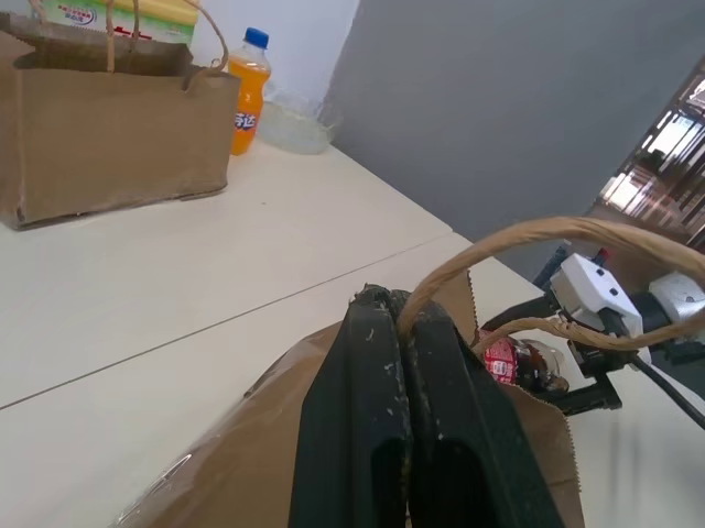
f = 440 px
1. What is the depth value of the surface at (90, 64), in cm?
36.1 centimeters
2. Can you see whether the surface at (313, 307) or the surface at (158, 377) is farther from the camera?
the surface at (313, 307)
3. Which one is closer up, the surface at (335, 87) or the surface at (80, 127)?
the surface at (80, 127)
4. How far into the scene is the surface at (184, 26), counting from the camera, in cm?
45.1 centimeters
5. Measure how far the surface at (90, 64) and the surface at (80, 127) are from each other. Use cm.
7.6 centimeters
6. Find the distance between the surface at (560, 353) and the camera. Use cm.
46.6 centimeters
